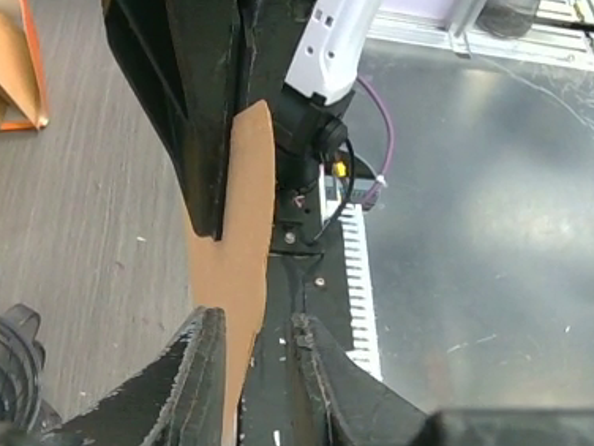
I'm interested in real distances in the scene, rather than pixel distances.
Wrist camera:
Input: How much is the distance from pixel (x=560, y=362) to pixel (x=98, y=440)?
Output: 62.6 cm
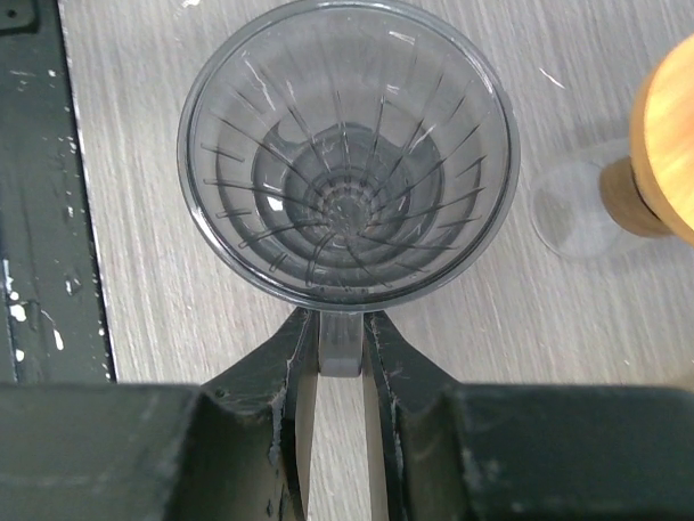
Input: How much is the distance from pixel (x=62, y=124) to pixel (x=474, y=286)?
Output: 33.1 cm
